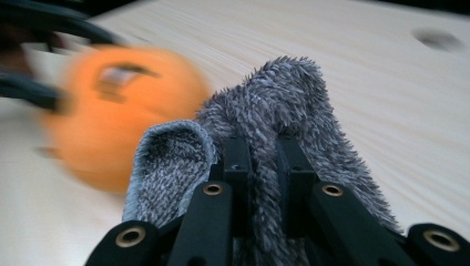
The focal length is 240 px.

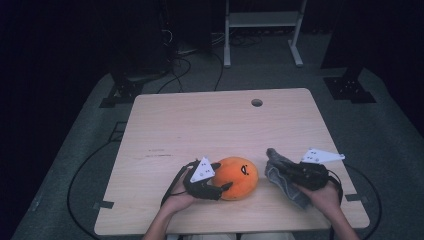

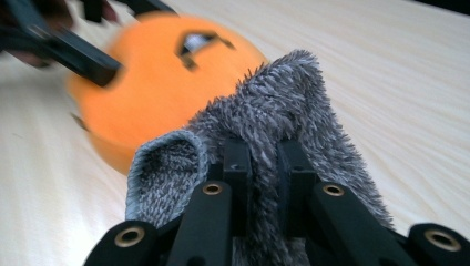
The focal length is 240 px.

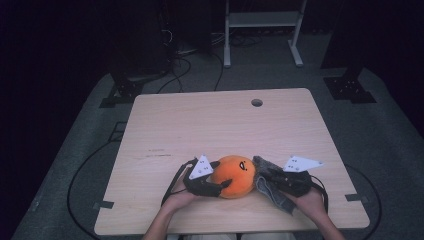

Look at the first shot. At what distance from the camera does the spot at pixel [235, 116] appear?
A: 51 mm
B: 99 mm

B

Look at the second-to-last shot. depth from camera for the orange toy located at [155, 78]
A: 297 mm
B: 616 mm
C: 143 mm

C

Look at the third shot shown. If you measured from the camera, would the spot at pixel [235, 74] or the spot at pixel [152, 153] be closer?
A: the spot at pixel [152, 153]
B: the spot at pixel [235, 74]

A

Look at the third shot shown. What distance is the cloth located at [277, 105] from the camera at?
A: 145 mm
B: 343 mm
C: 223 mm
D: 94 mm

D

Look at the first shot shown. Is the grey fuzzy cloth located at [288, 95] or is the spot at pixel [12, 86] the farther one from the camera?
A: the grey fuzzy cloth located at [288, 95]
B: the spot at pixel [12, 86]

B

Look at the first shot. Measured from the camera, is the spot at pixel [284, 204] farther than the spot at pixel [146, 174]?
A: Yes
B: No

B

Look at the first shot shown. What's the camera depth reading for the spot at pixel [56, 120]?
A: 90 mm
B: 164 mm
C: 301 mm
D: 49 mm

B

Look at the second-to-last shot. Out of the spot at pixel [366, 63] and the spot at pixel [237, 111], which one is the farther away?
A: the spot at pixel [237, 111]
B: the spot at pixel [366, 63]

B

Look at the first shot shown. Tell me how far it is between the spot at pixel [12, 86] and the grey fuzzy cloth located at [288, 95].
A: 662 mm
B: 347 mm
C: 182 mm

C

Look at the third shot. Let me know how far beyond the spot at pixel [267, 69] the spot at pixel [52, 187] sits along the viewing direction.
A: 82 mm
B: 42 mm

A

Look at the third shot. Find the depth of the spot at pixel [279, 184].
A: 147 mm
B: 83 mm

B

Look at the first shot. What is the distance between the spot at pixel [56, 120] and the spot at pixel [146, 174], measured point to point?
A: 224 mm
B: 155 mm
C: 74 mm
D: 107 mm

D

